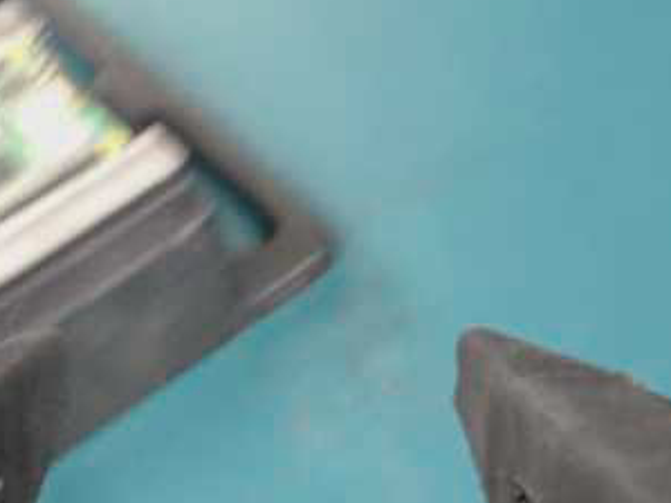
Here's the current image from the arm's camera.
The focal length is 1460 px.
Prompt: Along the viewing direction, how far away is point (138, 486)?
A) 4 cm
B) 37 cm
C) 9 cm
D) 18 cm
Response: B

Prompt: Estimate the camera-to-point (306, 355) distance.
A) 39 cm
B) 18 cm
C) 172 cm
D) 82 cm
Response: A

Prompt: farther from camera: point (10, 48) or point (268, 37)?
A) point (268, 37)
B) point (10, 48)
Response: A

